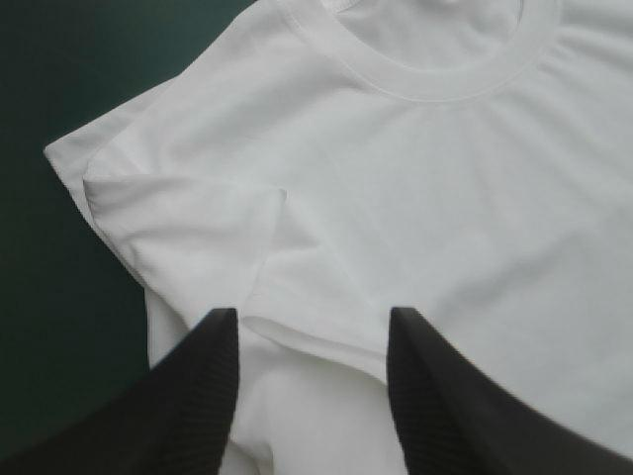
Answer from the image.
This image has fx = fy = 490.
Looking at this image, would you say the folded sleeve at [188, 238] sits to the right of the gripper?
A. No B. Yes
A
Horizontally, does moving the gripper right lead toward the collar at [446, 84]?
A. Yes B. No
A
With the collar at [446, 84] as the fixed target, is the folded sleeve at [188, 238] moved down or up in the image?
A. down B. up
B
